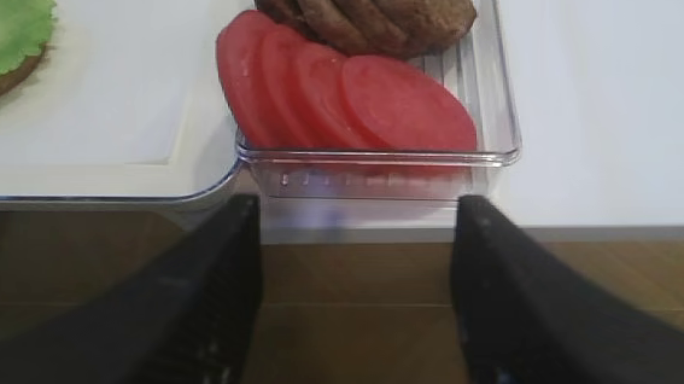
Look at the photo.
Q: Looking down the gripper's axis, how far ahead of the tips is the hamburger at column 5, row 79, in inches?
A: Approx. 8.7 inches
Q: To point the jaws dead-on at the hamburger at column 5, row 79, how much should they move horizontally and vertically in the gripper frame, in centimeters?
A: Left 20.0 centimeters, then down 3.6 centimeters
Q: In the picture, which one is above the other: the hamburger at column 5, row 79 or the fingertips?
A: The hamburger at column 5, row 79
